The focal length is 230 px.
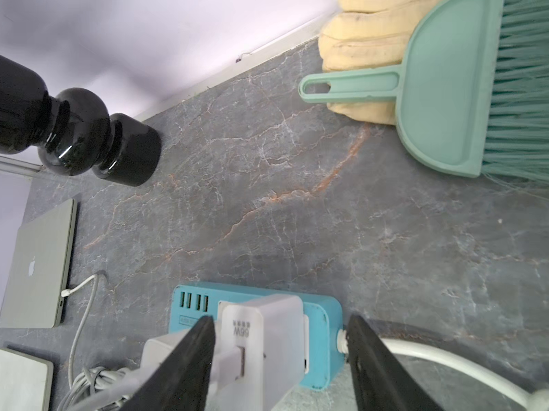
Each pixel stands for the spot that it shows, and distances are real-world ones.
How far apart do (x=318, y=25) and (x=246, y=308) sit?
0.25 metres

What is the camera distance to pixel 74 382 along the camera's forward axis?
0.33m

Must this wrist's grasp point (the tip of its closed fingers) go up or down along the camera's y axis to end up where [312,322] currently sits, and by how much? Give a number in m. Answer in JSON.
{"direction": "down", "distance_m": 0.023}

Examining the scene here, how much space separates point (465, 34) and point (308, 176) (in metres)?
0.14

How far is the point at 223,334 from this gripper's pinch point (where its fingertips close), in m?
0.05

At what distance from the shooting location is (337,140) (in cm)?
20.0

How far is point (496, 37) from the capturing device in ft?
0.45

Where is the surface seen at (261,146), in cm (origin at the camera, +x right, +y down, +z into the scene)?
(-1.3, -5.9, 24.4)

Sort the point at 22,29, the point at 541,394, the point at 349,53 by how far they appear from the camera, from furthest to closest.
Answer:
the point at 22,29 > the point at 349,53 > the point at 541,394

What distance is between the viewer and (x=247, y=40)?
10.85 inches

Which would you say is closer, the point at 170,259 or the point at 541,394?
the point at 541,394

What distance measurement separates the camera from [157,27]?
272mm

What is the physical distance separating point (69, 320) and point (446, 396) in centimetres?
52.1

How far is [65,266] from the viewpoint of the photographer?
1.368 ft

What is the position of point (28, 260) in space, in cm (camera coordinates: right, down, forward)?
(-53.3, 11.2, 50.6)

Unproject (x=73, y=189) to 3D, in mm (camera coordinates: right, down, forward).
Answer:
(-419, -31, 483)

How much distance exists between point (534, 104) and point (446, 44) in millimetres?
63

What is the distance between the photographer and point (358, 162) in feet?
0.62

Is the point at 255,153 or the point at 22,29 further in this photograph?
the point at 22,29

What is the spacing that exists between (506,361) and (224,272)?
0.696 ft

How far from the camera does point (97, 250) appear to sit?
1.267ft

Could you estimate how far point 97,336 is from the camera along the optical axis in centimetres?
34.0

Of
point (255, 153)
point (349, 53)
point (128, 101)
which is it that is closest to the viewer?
point (349, 53)

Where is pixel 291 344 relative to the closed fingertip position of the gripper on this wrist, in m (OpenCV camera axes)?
(0.009, 0.028, 0.042)

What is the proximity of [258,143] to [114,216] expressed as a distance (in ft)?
0.94

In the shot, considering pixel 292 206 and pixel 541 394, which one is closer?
pixel 541 394

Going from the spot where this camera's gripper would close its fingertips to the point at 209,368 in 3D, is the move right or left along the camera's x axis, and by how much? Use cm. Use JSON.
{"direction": "left", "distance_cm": 2.7}
